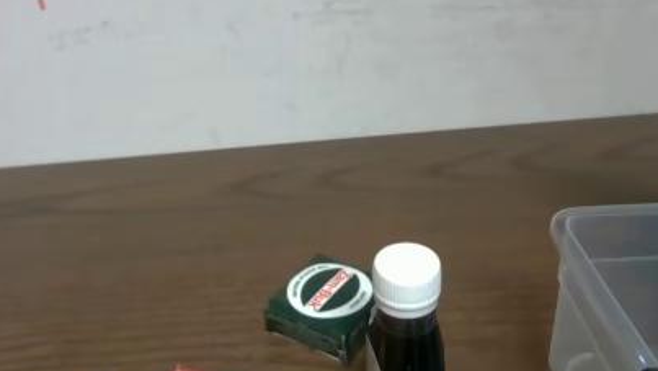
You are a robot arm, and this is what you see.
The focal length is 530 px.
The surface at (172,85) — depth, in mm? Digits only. 574
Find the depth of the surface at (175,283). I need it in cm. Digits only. 41
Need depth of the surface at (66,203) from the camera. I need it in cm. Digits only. 53
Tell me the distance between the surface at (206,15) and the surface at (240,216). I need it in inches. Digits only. 8
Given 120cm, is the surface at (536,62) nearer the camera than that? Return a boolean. True
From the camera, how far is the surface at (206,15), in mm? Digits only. 544
